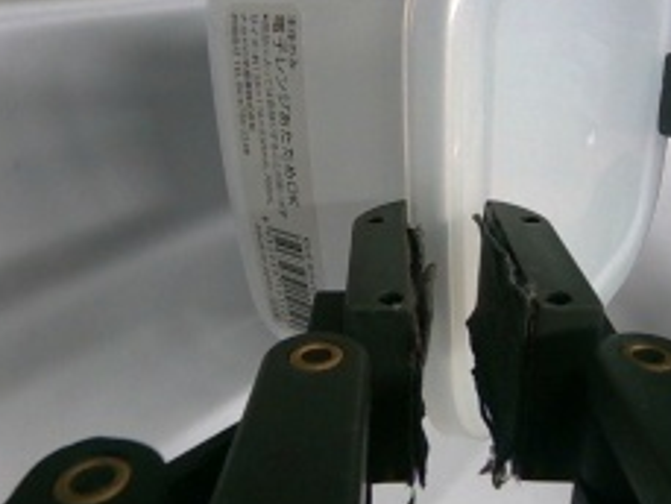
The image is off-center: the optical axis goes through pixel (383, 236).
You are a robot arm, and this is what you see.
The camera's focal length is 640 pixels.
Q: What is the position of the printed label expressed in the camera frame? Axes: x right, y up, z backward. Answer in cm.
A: (-2.5, 4.4, -13.3)
